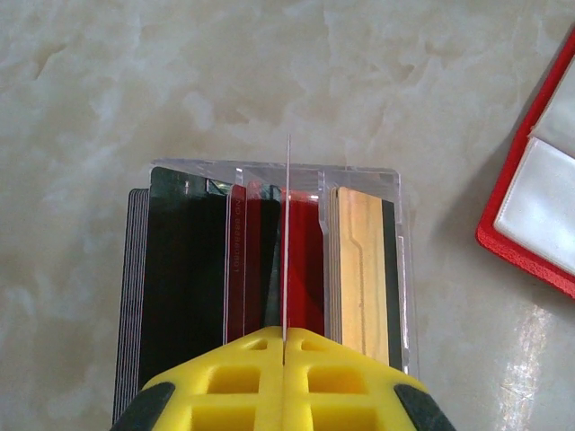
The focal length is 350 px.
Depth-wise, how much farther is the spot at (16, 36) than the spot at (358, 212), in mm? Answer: 69 millimetres farther.
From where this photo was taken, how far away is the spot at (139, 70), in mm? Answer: Roughly 214 millimetres.
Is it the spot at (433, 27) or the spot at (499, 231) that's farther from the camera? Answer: The more distant is the spot at (433, 27).
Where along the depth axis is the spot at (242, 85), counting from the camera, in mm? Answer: 209 millimetres, roughly.
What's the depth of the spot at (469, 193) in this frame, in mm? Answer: It's roughly 192 millimetres from the lens.
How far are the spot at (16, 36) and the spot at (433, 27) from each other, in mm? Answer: Around 260 millimetres, point to point.
